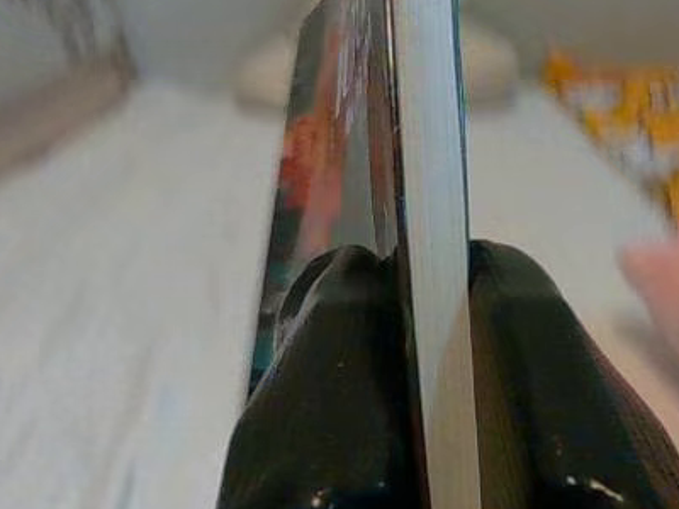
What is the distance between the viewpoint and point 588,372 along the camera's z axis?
0.067 metres

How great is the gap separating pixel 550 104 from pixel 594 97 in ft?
0.277

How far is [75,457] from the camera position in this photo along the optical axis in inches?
17.32

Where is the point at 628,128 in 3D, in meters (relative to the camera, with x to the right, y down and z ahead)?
(0.425, -0.185, 0.999)

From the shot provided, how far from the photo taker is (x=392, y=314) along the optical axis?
0.077m

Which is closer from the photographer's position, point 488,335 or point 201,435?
point 488,335

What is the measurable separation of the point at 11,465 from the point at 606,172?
2.363 feet

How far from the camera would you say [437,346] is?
3.05 inches

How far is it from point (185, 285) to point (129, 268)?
72mm

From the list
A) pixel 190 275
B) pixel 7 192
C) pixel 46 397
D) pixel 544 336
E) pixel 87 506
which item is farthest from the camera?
pixel 7 192

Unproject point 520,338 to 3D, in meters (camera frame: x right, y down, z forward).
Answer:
(0.018, 0.008, 0.070)

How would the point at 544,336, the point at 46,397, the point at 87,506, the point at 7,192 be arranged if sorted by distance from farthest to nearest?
the point at 7,192 → the point at 46,397 → the point at 87,506 → the point at 544,336

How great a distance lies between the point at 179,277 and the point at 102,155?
1.291ft

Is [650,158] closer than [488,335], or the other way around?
[488,335]

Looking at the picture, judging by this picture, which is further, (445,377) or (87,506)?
(87,506)

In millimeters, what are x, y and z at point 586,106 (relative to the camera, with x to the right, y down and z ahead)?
(407, -245, 1122)

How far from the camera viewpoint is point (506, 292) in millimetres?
75

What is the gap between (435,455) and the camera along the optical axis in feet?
0.250

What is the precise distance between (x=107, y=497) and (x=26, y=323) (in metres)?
0.233

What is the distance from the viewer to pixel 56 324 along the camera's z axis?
0.583m

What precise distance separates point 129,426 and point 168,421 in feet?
0.080

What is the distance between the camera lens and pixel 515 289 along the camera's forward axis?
0.076 metres

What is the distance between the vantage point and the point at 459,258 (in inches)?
3.11
